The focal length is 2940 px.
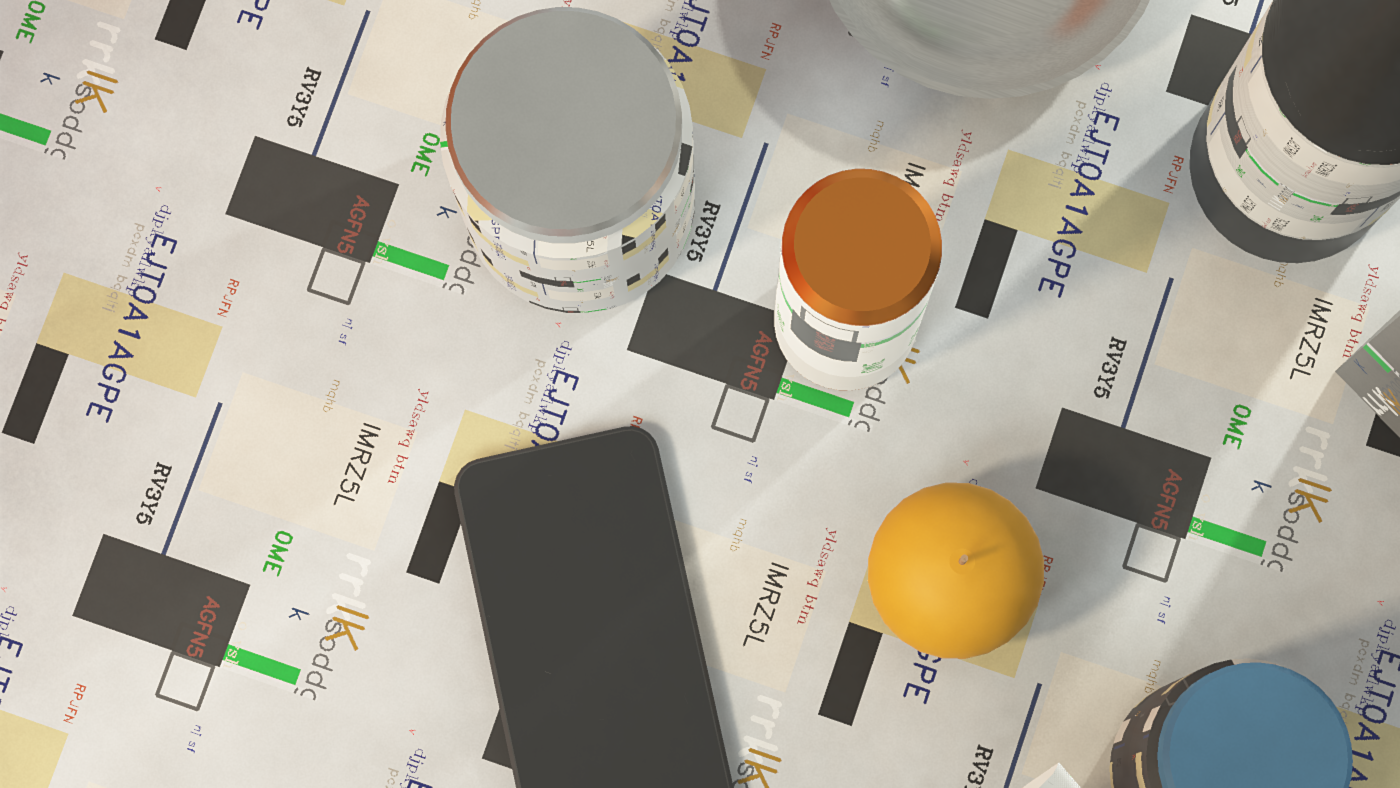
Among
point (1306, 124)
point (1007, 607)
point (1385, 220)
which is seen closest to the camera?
point (1306, 124)

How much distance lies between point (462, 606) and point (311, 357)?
109mm

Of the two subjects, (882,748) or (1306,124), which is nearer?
(1306,124)

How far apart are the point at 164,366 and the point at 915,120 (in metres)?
0.296

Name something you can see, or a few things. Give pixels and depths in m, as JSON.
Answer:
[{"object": "jar", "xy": [571, 159], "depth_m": 0.984}]

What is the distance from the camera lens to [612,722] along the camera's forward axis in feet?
3.496

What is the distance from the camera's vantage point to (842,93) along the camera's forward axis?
1113mm

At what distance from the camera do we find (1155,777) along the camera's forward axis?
0.969m

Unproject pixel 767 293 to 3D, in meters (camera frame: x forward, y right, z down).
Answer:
(1.100, 0.025, -0.038)

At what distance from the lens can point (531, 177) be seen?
0.983m

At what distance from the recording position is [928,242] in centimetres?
96.6

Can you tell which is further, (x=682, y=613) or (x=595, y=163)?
(x=682, y=613)

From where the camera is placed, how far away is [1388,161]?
37.34 inches

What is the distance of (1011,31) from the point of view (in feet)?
3.650

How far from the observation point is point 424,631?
1080mm

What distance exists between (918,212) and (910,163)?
0.143 m

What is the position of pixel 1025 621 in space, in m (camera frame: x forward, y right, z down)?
(1.042, 0.115, 0.081)

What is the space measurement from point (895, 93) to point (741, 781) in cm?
26.5
